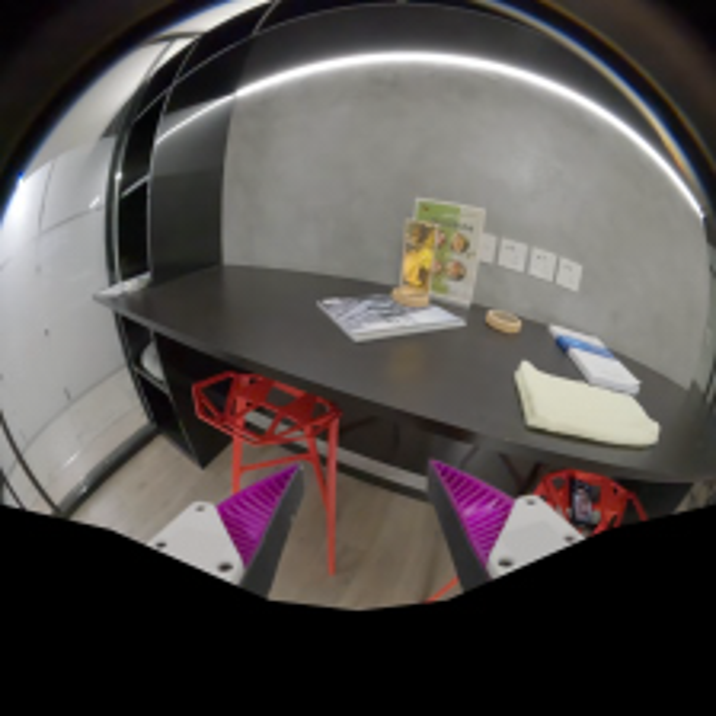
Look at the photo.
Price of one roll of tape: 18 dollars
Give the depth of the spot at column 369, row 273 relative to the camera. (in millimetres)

~943 millimeters

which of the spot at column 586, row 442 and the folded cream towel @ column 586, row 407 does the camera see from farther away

the folded cream towel @ column 586, row 407

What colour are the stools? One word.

Red

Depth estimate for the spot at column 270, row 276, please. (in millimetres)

~970 millimeters

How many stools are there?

There are two stools.

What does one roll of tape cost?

18 dollars

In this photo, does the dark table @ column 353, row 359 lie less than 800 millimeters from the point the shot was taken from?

yes

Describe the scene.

A long dark desk runs along a plain wall under a curved-looking strip of light. Papers, rolls of tape, a folded cloth and upright printed cards sit on it, with open-frame stools below. Two gripper fingers reach in from the bottom of the view.

